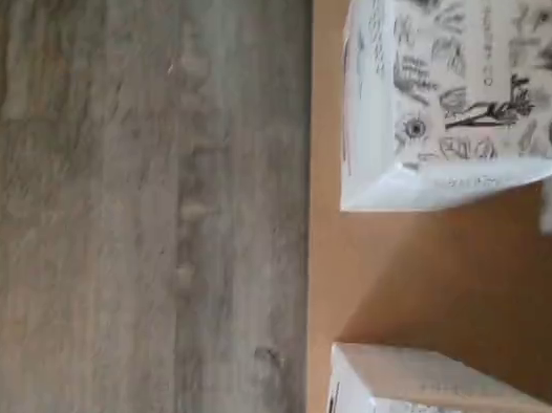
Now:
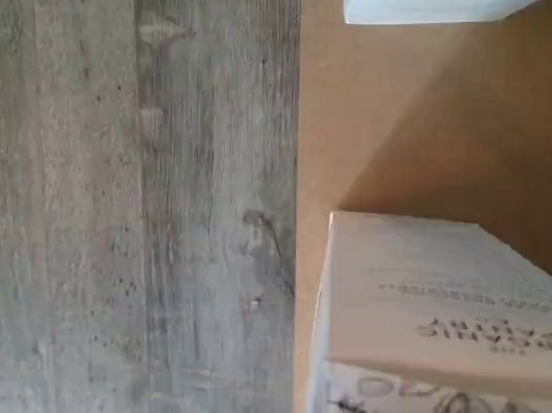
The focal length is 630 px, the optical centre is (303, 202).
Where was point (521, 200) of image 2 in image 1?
[467, 333]
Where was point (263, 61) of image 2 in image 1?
[273, 230]
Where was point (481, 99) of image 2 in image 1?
[434, 261]
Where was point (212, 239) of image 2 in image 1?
[229, 371]
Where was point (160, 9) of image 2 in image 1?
[197, 196]
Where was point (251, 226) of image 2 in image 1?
[260, 360]
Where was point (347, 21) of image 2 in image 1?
[342, 209]
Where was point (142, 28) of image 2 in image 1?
[182, 209]
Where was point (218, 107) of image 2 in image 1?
[237, 265]
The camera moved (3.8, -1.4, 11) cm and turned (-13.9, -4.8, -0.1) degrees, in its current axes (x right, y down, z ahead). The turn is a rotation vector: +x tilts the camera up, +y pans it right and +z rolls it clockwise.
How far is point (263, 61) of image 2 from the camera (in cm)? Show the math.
Match in image 1: (273, 230)
Lens distortion: small
With the camera's turn undone = (273, 230) rotated by (13.9, 4.8, 0.1) degrees = (326, 75)
Disparity in x = 326 − 263 = 63 px
Pixels from centre = 326 − 303 = 23 px
Depth = (focal length × move right − pixels from centre × move ahead) ÷ disparity = (630 × 3.8 − 23 × 11) ÷ 63 = (2394 − 253) ÷ 63 = 2141 ÷ 63 = 34.0 cm
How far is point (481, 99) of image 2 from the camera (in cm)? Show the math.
Match in image 1: (434, 261)
Lens distortion: small
With the camera's turn undone = (434, 261) rotated by (13.9, 4.8, 0.1) degrees = (492, 107)
Disparity in x = 492 − 481 = 11 px
Pixels from centre = 492 − 303 = 189 px
Depth = (focal length × move right − pixels from centre × move ahead) ÷ disparity = (630 × 3.8 − 189 × 11) ÷ 11 = (2394 − 2079) ÷ 11 = 315 ÷ 11 = 28.6 cm
